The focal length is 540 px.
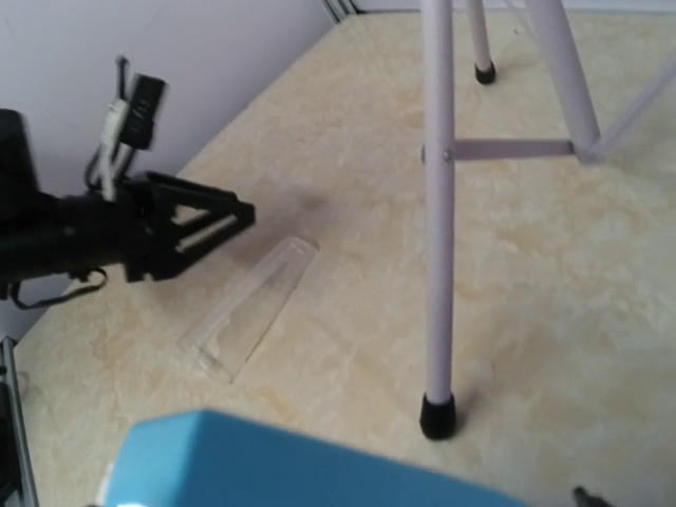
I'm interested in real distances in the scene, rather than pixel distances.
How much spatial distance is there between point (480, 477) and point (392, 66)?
1.589 ft

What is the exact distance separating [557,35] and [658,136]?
14.1 cm

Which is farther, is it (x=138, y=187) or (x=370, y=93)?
(x=370, y=93)

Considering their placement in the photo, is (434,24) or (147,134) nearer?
(434,24)

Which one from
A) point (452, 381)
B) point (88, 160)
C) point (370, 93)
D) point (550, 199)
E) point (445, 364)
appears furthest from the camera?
point (88, 160)

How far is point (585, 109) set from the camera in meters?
0.291

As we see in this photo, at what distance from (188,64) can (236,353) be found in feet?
1.641

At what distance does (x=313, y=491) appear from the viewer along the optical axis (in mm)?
122

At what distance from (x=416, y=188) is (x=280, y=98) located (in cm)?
35.0

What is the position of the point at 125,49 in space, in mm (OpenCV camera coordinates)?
(-288, -284, 692)

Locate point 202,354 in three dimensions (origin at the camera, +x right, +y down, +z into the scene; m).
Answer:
(-0.112, 0.086, 0.451)

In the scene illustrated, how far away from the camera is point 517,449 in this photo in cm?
26.4

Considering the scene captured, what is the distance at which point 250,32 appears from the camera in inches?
31.19

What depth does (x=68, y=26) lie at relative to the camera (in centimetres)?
64.0

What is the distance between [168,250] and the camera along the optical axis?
1.208 ft

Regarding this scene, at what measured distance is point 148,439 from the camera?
4.58 inches

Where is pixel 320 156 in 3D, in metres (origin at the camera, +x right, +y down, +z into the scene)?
(-0.013, -0.102, 0.560)

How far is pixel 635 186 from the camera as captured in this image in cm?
32.6

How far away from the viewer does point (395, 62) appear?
614 mm

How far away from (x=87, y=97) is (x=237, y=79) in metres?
0.230

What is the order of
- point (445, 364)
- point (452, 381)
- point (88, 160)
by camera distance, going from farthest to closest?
point (88, 160)
point (452, 381)
point (445, 364)

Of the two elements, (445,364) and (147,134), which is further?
(147,134)

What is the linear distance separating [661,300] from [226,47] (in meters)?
0.700
